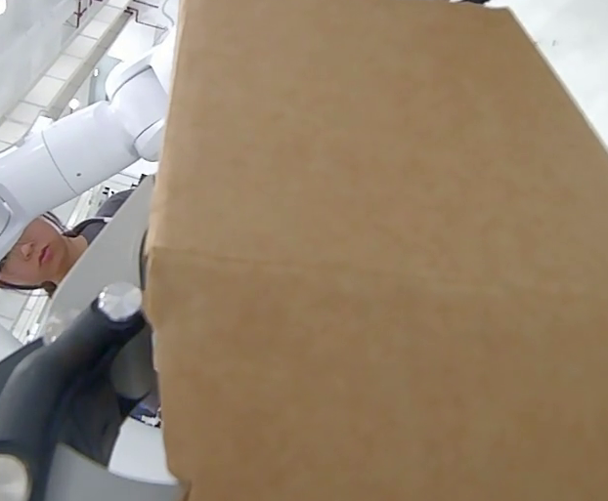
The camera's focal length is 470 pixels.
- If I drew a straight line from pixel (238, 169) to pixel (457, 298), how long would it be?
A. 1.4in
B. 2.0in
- A. 1.4in
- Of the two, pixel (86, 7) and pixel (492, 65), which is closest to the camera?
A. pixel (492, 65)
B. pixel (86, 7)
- A. pixel (492, 65)
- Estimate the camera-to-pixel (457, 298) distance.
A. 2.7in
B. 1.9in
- A. 2.7in
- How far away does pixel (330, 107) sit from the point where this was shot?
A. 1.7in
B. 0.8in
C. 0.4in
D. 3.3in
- D. 3.3in
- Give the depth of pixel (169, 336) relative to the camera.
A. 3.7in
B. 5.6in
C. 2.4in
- C. 2.4in
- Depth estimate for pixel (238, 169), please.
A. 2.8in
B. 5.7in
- A. 2.8in
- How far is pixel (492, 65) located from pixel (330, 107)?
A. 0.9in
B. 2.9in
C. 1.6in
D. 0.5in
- C. 1.6in
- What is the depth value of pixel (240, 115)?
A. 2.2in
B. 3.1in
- B. 3.1in
